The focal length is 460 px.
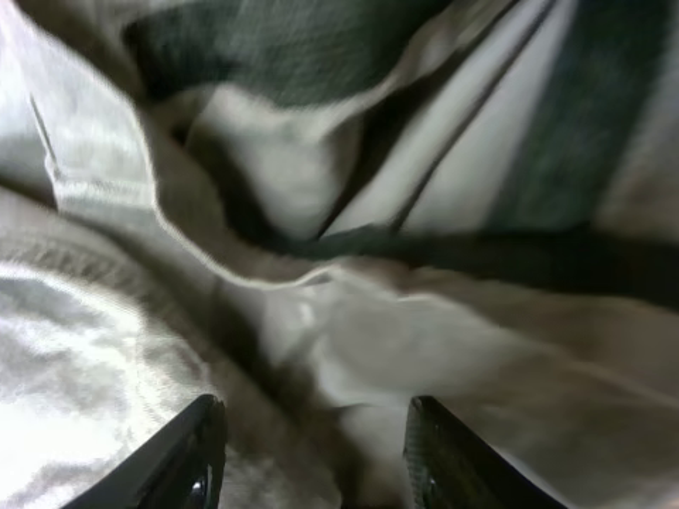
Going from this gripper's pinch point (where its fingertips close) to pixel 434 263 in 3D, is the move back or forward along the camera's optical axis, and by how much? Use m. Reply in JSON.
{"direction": "forward", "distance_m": 0.030}

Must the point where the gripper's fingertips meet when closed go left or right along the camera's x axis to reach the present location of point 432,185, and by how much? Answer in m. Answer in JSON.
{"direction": "right", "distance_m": 0.030}

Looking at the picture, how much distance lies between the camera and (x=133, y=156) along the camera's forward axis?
10.9 cm

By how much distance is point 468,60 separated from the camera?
11.3cm

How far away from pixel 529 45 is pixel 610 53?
17 mm

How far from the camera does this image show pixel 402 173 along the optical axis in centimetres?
12.2

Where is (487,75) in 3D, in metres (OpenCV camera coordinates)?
(0.036, -0.044, 0.113)

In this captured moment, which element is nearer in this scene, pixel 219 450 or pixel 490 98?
pixel 219 450

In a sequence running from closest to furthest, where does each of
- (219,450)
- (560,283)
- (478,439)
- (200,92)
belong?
1. (478,439)
2. (219,450)
3. (560,283)
4. (200,92)

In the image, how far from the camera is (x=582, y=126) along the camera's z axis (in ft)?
0.359

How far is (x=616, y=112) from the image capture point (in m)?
0.106

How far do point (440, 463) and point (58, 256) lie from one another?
4.44 inches

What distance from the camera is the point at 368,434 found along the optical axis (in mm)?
136

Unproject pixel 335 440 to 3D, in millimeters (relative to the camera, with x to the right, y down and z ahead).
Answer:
(-1, 56, 137)

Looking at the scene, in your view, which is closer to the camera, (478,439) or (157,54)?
(478,439)

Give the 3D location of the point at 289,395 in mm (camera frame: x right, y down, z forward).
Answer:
(-15, 42, 136)

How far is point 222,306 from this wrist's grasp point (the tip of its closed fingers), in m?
0.056

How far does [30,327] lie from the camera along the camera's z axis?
0.417 feet

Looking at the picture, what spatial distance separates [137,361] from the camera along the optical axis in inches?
4.61

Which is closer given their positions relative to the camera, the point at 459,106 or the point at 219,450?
the point at 219,450

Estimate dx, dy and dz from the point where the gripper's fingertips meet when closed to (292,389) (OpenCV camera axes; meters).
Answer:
(-0.009, 0.006, 0.041)

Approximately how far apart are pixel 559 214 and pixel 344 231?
0.055 metres

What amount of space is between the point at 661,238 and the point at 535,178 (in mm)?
30

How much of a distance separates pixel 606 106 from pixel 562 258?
36 millimetres

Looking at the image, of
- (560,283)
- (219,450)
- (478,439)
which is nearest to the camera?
(478,439)

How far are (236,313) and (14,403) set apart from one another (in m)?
0.068

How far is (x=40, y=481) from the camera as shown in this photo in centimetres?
12.9
